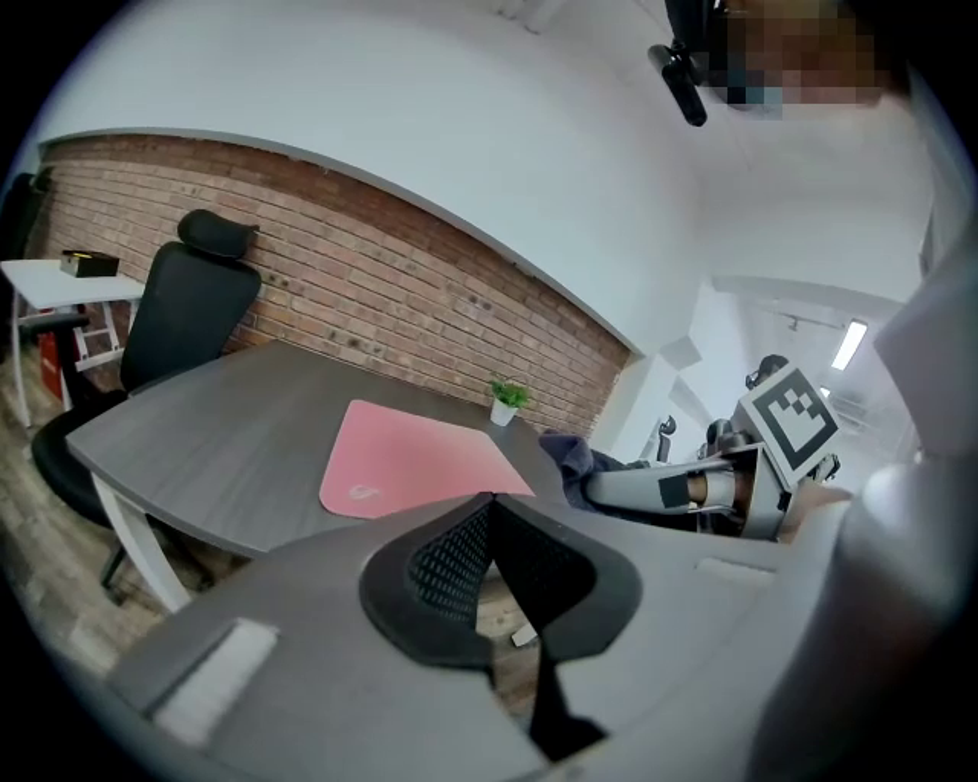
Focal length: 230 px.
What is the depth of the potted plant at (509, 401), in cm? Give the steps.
Actual size ≈ 16.7 cm
Edge pixels: (509, 382), (509, 422)
Size in pixels = 422 − 382 = 40 px
Depth = focal length × actual size ÷ size in pixels = 230 × 16.7 ÷ 40 = 96.0 cm
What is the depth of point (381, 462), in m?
0.398
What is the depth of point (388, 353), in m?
0.886
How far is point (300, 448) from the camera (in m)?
0.316
